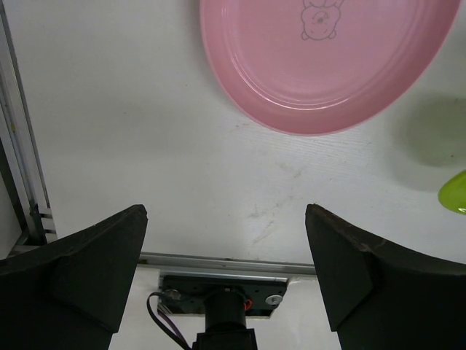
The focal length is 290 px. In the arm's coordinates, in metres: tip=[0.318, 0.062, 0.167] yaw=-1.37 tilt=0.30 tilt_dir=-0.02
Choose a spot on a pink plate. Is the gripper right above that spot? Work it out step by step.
Pink plate: pixel (311, 67)
Spot straight below the gripper: (218, 107)
Gap right in the picture ≈ 0.086 m
Gap up in the picture ≈ 0.035 m
Picture right, in the arm's axes = (cos(yaw), sin(yaw)) = (cos(-1.37), sin(-1.37)) = (0.199, -0.980)
Picture up, in the arm's axes = (-sin(yaw), cos(yaw)) = (0.980, 0.199)
Move = gap right × picture right + gap up × picture up = 0.086 × (0.199, -0.980) + 0.035 × (0.980, 0.199) = (0.051, -0.077) m
Target = tip + move = (0.318, 0.062) + (0.051, -0.077) = (0.369, -0.015) m
Length of the move = √(0.051² + (-0.077)²) = 0.092 m
Lined up (within 0.02 m)? 0.092 ≥ 0.02, so no
